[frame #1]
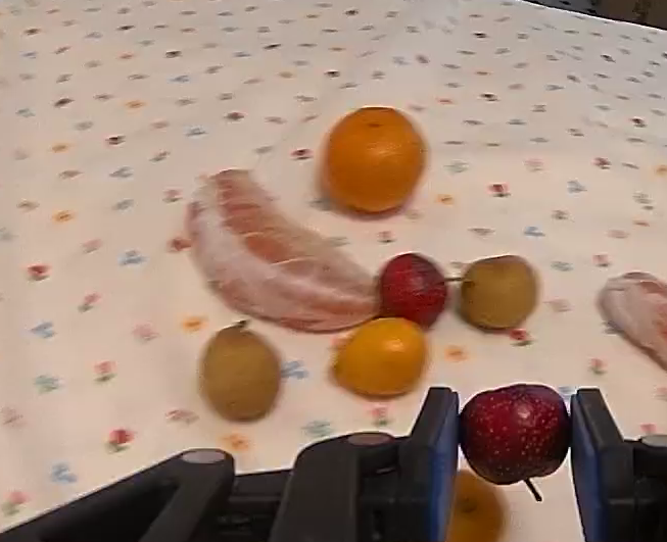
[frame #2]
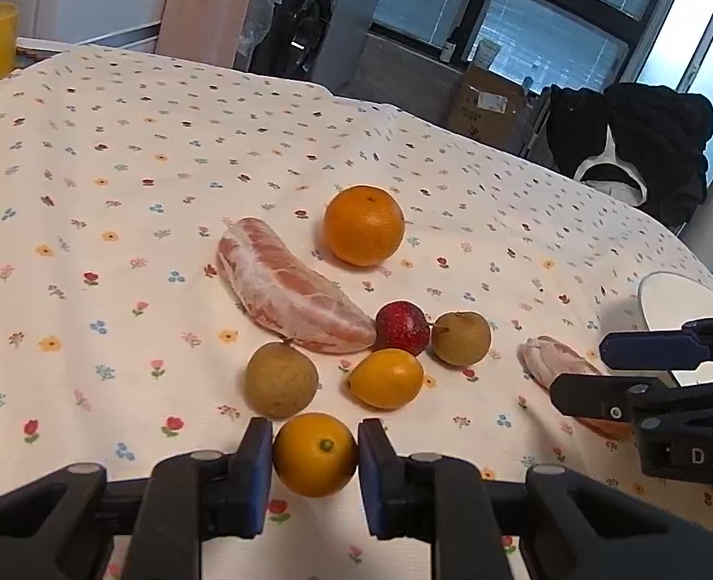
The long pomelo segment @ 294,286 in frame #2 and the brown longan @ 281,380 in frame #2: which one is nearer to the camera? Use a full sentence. Of the long pomelo segment @ 294,286 in frame #2 and the brown longan @ 281,380 in frame #2, the lower depth value goes to the brown longan.
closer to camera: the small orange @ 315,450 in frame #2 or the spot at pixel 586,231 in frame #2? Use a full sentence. Between the small orange @ 315,450 in frame #2 and the spot at pixel 586,231 in frame #2, the one more in the foreground is the small orange @ 315,450 in frame #2.
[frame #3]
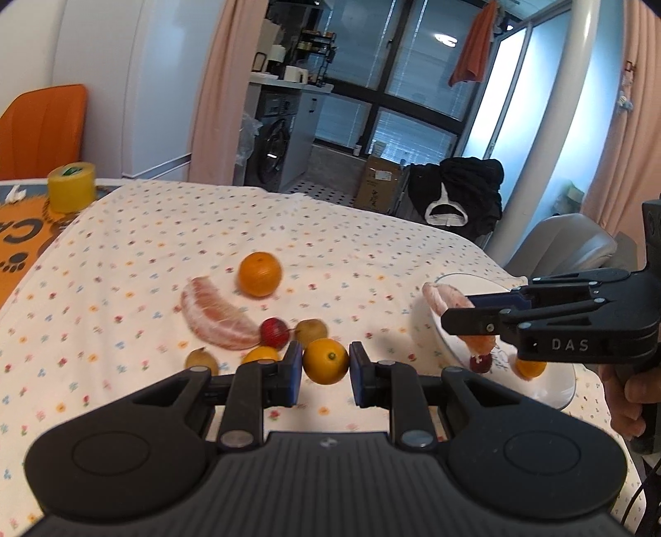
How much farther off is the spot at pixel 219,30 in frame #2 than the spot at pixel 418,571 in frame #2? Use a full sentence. Along the depth axis, the spot at pixel 219,30 in frame #2 lies beyond the spot at pixel 418,571 in frame #2 by 0.971m.
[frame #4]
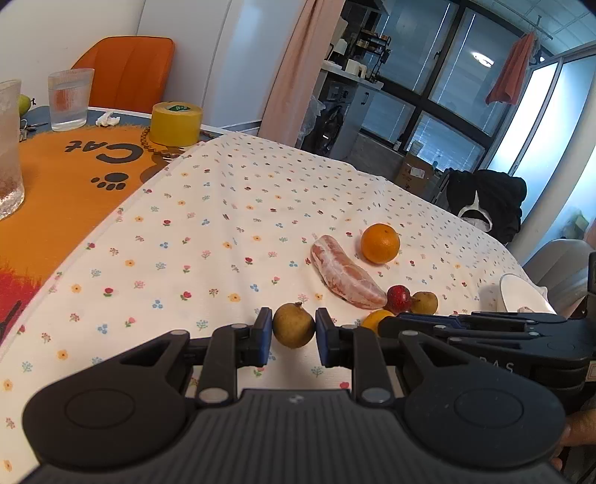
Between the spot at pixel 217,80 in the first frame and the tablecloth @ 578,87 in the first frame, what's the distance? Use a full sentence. distance from the spot at pixel 217,80 in the first frame to the tablecloth @ 578,87 in the first frame is roughly 0.200m
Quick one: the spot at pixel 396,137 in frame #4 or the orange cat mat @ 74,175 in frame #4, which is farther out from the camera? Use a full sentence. Depth comparison of the orange cat mat @ 74,175 in frame #4 and the spot at pixel 396,137 in frame #4: the farther is the spot at pixel 396,137 in frame #4.
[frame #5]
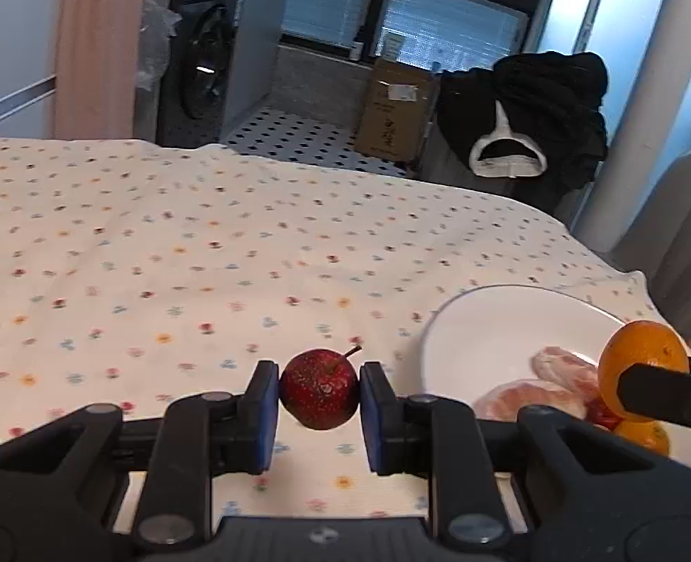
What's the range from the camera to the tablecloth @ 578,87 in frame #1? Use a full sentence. The distance from the camera to the tablecloth @ 578,87 in frame #1 comes out to 0.406m.
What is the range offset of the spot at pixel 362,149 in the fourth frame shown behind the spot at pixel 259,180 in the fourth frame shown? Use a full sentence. How much farther the spot at pixel 362,149 in the fourth frame shown is than the spot at pixel 259,180 in the fourth frame shown from the camera: 2.340m.
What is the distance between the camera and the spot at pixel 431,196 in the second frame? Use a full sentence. Looking through the camera, the spot at pixel 431,196 in the second frame is about 0.398m away.
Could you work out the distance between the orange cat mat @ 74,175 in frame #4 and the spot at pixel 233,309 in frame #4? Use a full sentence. The segment joining the orange cat mat @ 74,175 in frame #4 and the spot at pixel 233,309 in frame #4 has a length of 0.259m.
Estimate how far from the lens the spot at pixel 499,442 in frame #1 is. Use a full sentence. The depth at the spot at pixel 499,442 in frame #1 is 0.134m.
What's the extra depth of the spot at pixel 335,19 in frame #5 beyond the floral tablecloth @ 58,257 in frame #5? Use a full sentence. Compared with the floral tablecloth @ 58,257 in frame #5, the spot at pixel 335,19 in frame #5 is farther from the lens by 2.278m.
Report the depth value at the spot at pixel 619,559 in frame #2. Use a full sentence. The spot at pixel 619,559 in frame #2 has a depth from the camera of 0.062m.
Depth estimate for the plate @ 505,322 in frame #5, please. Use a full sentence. The camera sees the plate @ 505,322 in frame #5 at a depth of 0.331m.
